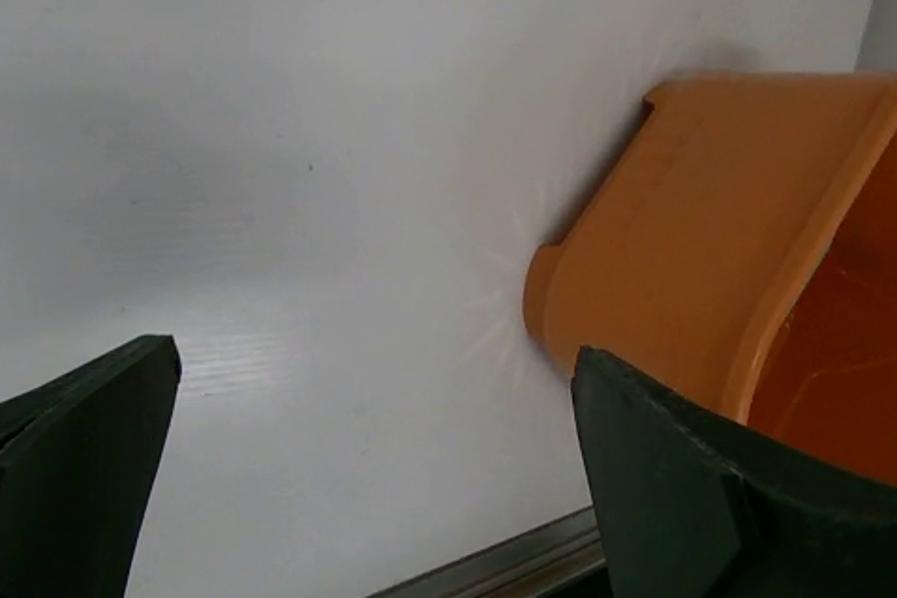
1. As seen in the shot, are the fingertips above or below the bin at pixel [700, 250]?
below
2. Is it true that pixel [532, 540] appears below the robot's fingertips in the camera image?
yes
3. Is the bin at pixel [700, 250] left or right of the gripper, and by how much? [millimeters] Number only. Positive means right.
167
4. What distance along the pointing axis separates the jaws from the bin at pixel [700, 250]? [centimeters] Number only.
18.2
